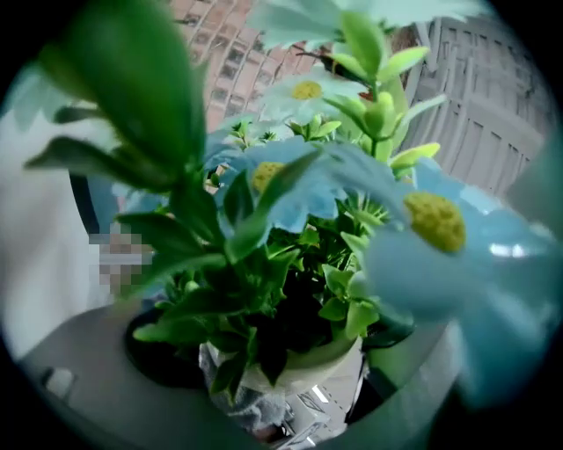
<question>What's the depth to the spot at [208, 124], in cm? Reply in plain English.</question>
<answer>Along the camera's viewing axis, the spot at [208, 124] is 33 centimetres out.</answer>
